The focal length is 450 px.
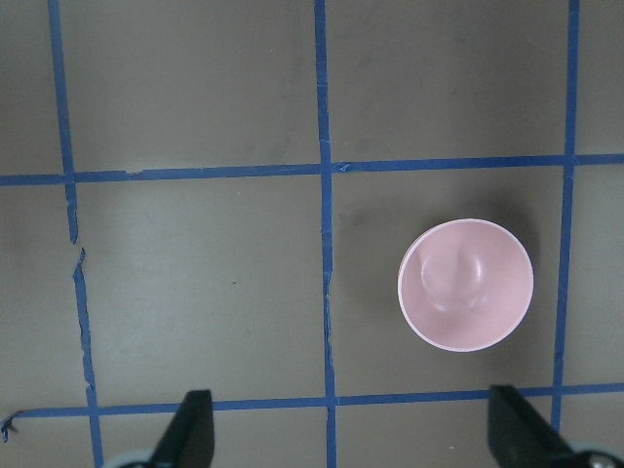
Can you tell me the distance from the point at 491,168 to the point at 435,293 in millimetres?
136

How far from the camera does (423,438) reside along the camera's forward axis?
0.479 m

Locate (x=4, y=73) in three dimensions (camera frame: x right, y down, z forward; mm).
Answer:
(-290, -145, 413)

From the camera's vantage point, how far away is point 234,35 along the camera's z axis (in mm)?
416

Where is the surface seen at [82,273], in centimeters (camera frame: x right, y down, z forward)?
(-23.2, 4.2, 44.4)

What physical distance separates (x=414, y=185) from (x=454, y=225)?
0.055 metres

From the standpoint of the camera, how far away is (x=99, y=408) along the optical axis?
1.525 ft

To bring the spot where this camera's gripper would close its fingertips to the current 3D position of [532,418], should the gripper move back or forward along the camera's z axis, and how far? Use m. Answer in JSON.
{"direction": "back", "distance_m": 0.038}

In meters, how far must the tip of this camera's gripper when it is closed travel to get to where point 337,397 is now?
0.330

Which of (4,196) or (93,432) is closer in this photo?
(4,196)

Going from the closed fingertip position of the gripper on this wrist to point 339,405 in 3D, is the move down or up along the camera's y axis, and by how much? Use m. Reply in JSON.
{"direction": "down", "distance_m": 0.122}

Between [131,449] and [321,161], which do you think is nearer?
[321,161]

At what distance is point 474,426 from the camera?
1.570 ft

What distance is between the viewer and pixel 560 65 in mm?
427

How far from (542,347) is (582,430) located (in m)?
0.108

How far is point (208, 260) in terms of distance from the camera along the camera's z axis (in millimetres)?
445

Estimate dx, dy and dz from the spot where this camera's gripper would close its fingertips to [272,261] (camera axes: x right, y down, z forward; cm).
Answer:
(-5.6, -2.9, 28.8)

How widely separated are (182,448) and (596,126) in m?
0.471

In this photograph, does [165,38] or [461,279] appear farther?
[461,279]

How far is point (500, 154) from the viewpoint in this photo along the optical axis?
43.9cm

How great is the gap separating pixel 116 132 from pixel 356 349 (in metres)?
0.317

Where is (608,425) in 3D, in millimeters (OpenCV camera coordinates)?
(314, 210, 483)

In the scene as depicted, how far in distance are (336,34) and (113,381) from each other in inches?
16.09

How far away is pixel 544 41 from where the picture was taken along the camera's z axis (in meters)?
0.424

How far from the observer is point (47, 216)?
434 millimetres
